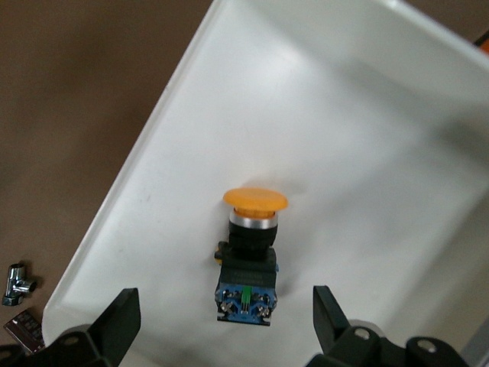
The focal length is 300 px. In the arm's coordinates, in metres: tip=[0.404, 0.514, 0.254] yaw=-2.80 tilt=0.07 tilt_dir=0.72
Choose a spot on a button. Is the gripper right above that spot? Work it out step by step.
Button: at (254, 229)
Going straight down, the gripper lands at: (228, 284)
Offset right in the picture ~ 0.015 m
Offset up in the picture ~ 0.031 m
Picture right, in the arm's axes = (cos(yaw), sin(yaw)) = (cos(-2.80), sin(-2.80)) = (-0.942, -0.335)
Picture up, in the arm's axes = (-sin(yaw), cos(yaw)) = (0.335, -0.942)
Move = offset right * picture right + offset up * picture up = 0.015 * (-0.942, -0.335) + 0.031 * (0.335, -0.942) = (-0.004, -0.034) m
Goal = tip + move = (0.404, 0.514) + (-0.004, -0.034) = (0.400, 0.480) m
Length of the move = sqrt((-0.004)**2 + (-0.034)**2) = 0.034 m
Lined up (within 0.02 m)? 0.034 >= 0.02, so no
